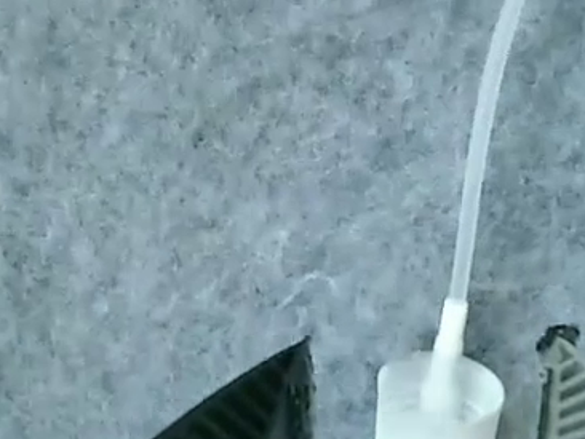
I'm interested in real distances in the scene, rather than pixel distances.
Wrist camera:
Distance of the point at x=27, y=369 relative to the point at x=218, y=31? Answer: Approximately 8.6 centimeters.
How far is the point at x=206, y=85 from where the picture was taken? Answer: Approximately 13.1 centimeters.
Has the point at x=27, y=369 got more than 8 centimeters of space between it and the camera? Yes or no? Answer: Yes.
How far from the camera would you say the point at x=218, y=31 is? Answer: Approximately 12.8 centimeters.
Give me the depth of the point at x=518, y=154. Answer: Approximately 12.2 centimeters.
How far is the point at x=178, y=102 from me, looking through this camera? Answer: Approximately 13.4 centimeters.
How far is the point at x=178, y=102 from the point at x=294, y=39? Answer: Approximately 2.5 centimeters.
